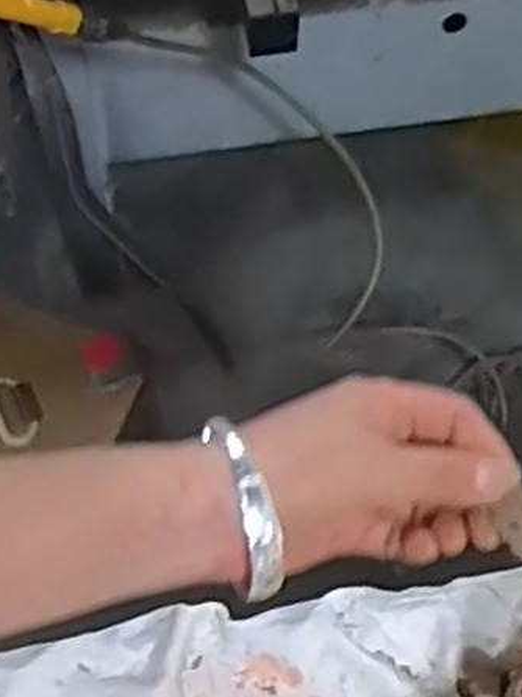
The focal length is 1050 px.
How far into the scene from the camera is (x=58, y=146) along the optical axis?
1069 millimetres

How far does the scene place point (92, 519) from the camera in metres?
0.36

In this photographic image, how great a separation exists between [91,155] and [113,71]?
17.0cm

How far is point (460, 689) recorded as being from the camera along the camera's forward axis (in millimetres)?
479

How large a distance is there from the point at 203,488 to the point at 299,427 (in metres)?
0.04

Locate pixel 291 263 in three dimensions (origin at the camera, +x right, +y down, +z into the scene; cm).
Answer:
(5.7, -15.7, 196.5)

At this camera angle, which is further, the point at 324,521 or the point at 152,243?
the point at 152,243

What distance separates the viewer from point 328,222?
6.319 ft

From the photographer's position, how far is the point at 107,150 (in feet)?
4.78

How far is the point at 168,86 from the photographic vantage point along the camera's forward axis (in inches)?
53.33

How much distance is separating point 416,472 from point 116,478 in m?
0.11

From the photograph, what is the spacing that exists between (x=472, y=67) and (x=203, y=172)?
60.7 centimetres

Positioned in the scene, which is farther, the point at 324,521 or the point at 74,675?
the point at 74,675

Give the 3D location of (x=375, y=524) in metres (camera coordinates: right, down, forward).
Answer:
(0.047, 0.071, 0.421)

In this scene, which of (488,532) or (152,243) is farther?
(152,243)

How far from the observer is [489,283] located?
175.1 cm

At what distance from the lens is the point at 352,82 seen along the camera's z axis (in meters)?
1.39

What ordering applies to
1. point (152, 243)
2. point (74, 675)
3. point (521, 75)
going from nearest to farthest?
point (74, 675) → point (521, 75) → point (152, 243)

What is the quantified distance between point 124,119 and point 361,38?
32.5 cm

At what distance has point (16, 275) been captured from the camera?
6.595 ft

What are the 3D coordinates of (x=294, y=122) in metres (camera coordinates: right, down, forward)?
(0.046, -0.308, 1.459)

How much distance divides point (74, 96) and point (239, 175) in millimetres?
575

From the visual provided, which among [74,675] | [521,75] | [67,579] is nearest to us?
[67,579]
